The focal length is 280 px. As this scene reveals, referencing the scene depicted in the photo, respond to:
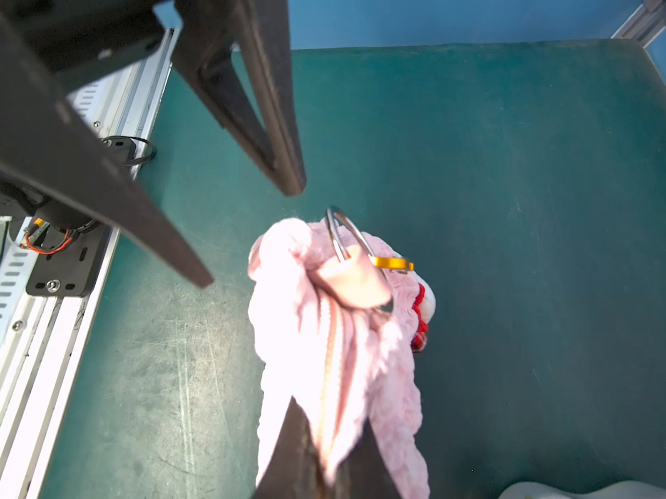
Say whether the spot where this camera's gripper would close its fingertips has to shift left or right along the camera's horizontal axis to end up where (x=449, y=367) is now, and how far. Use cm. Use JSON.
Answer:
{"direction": "right", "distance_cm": 11.5}

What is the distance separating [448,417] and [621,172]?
1.156 ft

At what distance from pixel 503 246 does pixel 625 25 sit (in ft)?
1.350

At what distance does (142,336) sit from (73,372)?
74mm

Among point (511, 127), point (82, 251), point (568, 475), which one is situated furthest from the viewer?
point (511, 127)

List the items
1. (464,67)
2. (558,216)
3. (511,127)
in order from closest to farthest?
1. (558,216)
2. (511,127)
3. (464,67)

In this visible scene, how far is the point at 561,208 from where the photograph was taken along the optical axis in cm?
35.2

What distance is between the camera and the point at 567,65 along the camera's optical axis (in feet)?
1.425

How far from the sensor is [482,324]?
304mm

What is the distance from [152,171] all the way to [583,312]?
0.526m

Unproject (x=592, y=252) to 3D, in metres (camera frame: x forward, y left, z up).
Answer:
(0.334, -0.283, -0.003)

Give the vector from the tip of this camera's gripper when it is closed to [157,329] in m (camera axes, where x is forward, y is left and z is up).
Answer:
(0.194, 0.188, -0.033)

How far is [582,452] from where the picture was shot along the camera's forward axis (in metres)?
0.271

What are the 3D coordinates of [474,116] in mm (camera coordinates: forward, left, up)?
(398, -192, 172)

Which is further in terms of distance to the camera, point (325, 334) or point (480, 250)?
point (480, 250)

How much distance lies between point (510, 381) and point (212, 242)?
339 mm

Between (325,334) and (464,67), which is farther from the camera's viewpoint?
(464,67)

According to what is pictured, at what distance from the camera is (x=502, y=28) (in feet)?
1.429

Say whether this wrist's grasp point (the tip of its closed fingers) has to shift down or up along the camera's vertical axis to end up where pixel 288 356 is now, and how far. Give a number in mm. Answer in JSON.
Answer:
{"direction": "up", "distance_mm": 19}

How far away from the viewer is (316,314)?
0.268 feet

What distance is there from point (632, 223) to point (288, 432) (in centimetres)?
45.2

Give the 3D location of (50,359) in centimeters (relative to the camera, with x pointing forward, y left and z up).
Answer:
(27.7, 30.1, -11.0)

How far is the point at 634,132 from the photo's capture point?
393mm

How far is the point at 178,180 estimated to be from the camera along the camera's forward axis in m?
0.353

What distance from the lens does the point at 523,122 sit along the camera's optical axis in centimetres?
39.5

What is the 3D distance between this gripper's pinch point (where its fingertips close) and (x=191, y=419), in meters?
0.239
